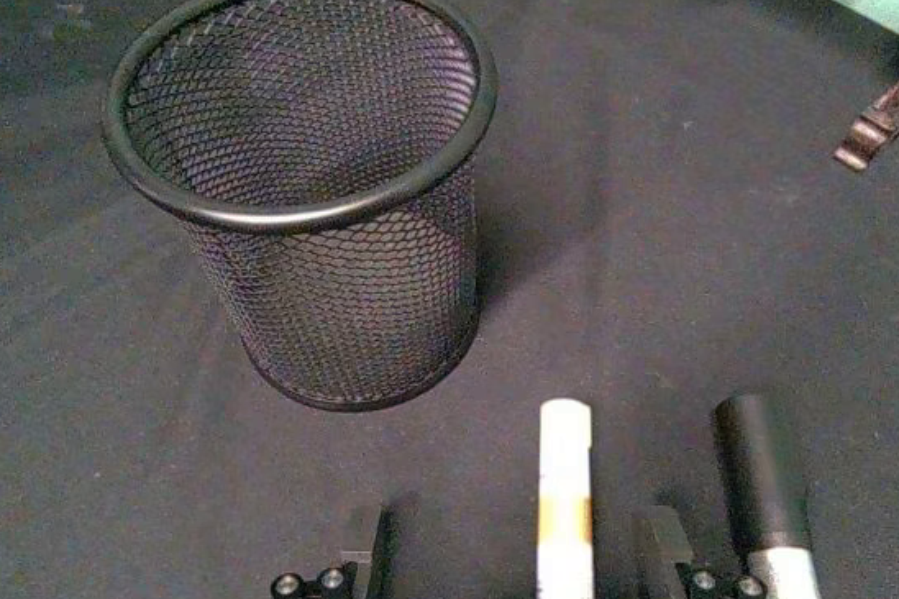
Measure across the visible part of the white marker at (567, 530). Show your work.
True span ≈ 1.5 cm
Opposite edges: (537, 530), (591, 530)
Span in pixels = 591 - 537 = 54 px
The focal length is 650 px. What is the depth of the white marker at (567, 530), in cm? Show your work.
Depth = focal length · true span / span in pixels = 650 · 1.5 / 54 = 18.1 cm
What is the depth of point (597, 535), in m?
0.19
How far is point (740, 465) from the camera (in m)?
0.19
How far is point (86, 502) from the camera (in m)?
0.19
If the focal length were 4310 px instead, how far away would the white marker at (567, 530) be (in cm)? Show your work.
Depth = focal length · true span / span in pixels = 4310 · 1.5 / 54 = 119.7 cm
